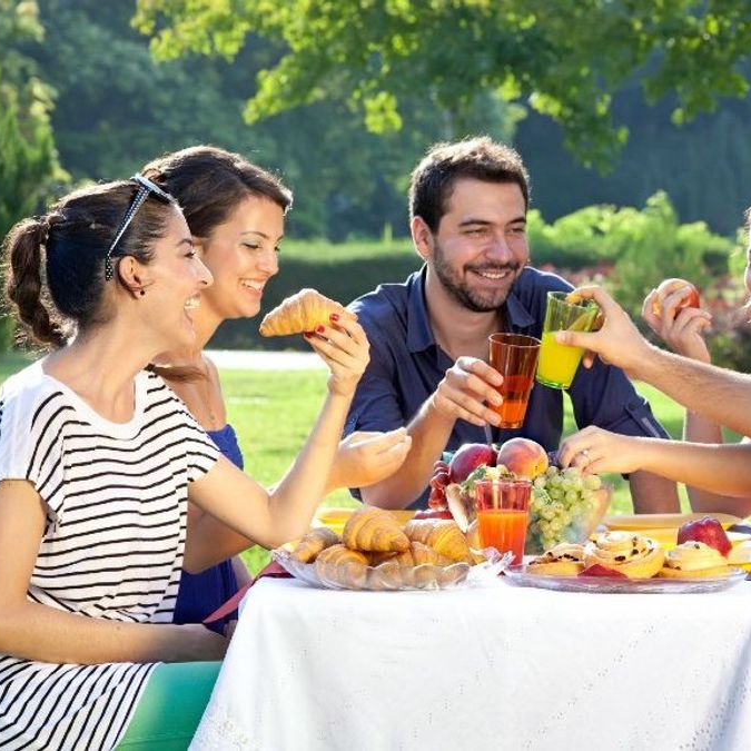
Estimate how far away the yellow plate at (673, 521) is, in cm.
404.3
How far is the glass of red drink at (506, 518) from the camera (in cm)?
354.5
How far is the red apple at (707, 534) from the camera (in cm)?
346.5
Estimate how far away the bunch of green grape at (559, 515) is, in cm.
368.0
